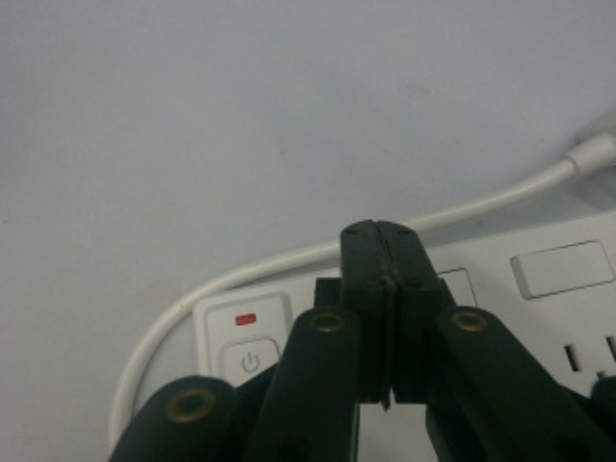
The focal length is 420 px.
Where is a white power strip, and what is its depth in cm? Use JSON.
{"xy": [615, 287], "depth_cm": 12.9}
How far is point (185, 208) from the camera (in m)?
0.183
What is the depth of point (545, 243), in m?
0.136
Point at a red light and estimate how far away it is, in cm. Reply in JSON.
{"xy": [243, 320], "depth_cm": 13.7}
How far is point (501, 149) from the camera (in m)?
0.175
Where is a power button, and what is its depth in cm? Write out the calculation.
Pixel: (249, 357)
Opposite edges: (222, 372), (271, 342)
Span in the image = sqrt((271 - 222)^2 + (372 - 342)^2) = 57 px
True span: about 1.8 cm
Depth = focal length * true span / span in the image = 420 * 1.8 / 57 = 13.3 cm
